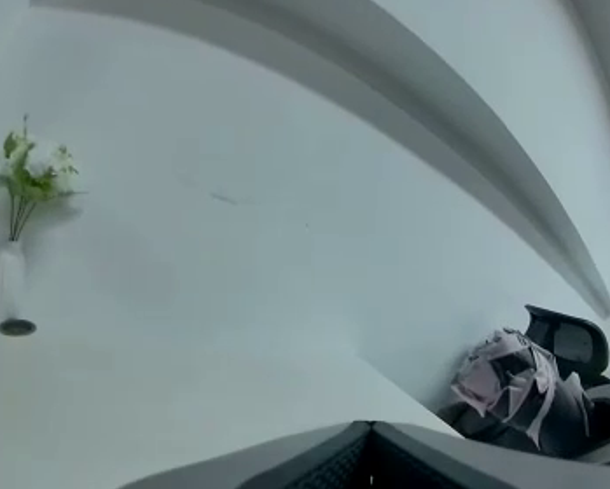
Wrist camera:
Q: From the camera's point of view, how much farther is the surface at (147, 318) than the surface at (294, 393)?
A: approximately 7.1 centimetres
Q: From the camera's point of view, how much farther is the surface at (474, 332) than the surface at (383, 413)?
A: approximately 41.8 centimetres
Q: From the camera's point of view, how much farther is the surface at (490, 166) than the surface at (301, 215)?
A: approximately 18.4 centimetres
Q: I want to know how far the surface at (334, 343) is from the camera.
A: approximately 60.3 centimetres
